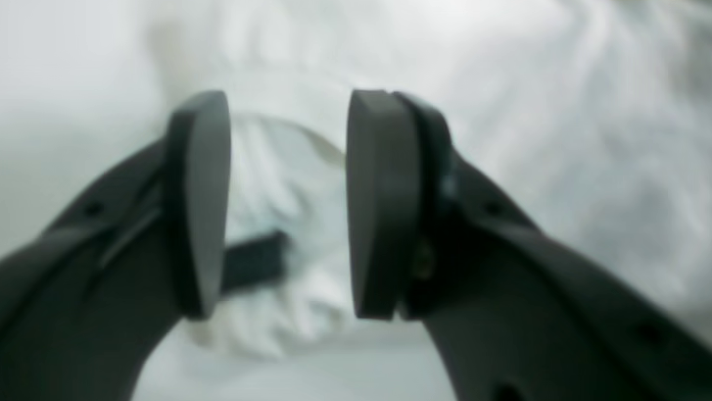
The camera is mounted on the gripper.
Which would the camera see as farther away: the surface at column 350, row 329 or the surface at column 59, row 306?
It's the surface at column 350, row 329.
The surface at column 309, row 48 and the surface at column 350, row 329: distance? Report lengths in millimetres.
Looks like 129 mm.
Figure out the depth difference between the surface at column 12, row 138 and the closer surface at column 79, row 302
Report lengths in millimetres.
Looks like 177 mm.
depth from camera for the surface at column 570, row 282
Report lengths in millimetres.
I'd say 70 mm.
Give the 3D distance separating the surface at column 79, row 302 and the surface at column 570, row 282. Report lengths in millimetres.
Around 64 mm, point to point.
what is the distance from camera to the surface at column 309, row 48 minus the distance to the surface at column 135, row 276
Report lengths in millimetres.
The surface at column 309, row 48 is 158 mm farther back.
